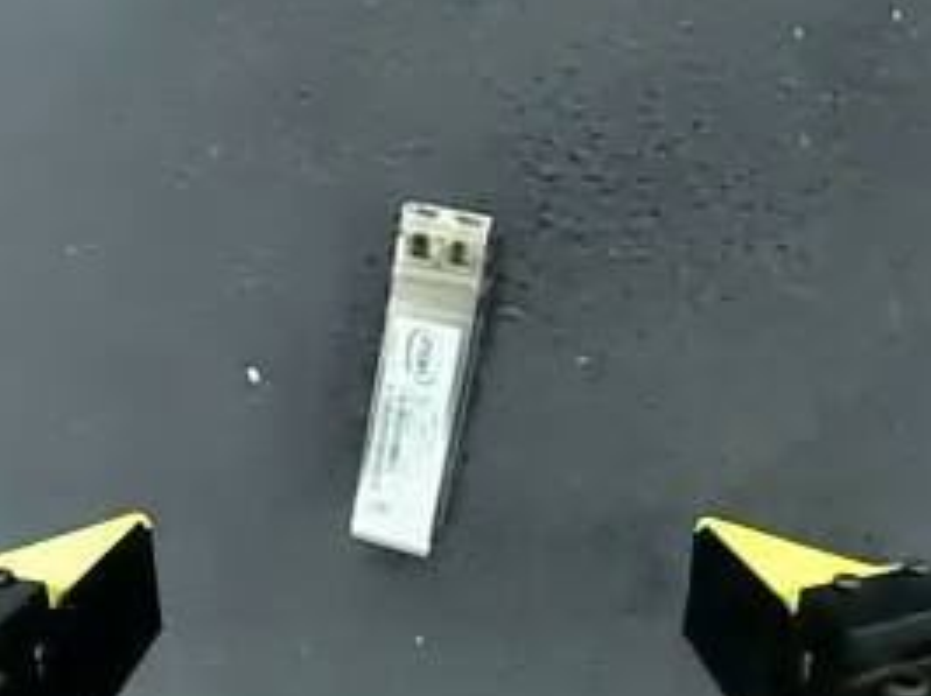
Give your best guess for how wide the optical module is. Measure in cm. 1.5
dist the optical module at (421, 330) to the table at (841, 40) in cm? 8.6
